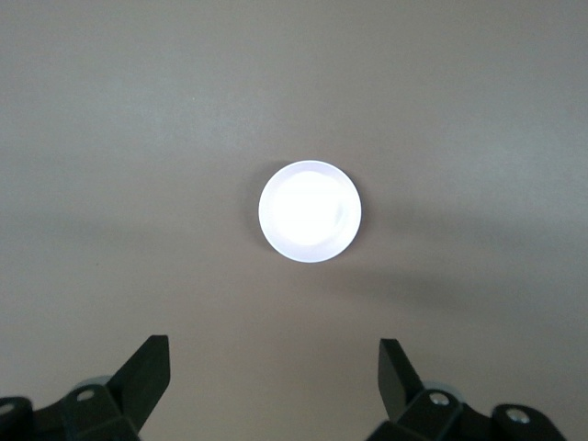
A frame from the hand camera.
Is the white bowl at column 309, row 201 on the gripper's line, within 3 centimetres? True or false?
Answer:
False
would 70 centimetres of forward travel leave the gripper short of the white bowl at column 309, row 201
True or false?
Answer:
False
